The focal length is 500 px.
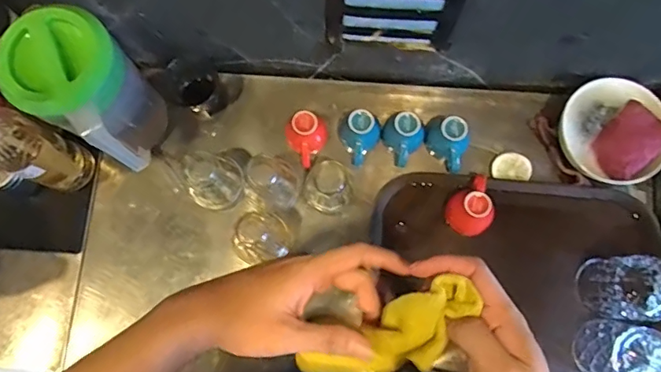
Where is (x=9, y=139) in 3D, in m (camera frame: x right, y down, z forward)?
(-0.377, -0.055, 0.579)

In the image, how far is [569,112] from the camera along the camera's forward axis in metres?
0.69

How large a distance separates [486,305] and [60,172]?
599mm

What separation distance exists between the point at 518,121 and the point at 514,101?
4.6 cm

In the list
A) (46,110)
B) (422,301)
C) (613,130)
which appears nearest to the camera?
(422,301)

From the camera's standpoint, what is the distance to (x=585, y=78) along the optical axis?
0.71 metres

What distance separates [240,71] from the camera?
2.439 ft

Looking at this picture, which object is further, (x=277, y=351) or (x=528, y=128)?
(x=528, y=128)

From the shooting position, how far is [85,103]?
538mm

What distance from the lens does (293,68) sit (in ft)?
2.42

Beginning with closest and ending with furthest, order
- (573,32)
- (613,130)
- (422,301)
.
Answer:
(422,301) < (573,32) < (613,130)

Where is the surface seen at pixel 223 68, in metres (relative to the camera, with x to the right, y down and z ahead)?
(-0.158, -0.174, 0.735)

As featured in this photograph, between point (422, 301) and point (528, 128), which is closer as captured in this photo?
point (422, 301)

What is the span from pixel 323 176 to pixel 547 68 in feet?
1.17

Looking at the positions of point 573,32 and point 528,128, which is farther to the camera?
point 528,128

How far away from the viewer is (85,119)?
21.29 inches

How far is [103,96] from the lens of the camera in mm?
550

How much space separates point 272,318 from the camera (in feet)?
1.20

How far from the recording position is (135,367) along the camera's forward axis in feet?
1.16

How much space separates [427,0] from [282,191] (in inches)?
11.44

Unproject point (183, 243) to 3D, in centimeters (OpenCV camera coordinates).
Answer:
(-21.4, 8.4, 72.0)

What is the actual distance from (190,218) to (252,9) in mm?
309

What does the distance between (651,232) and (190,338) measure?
2.076 feet
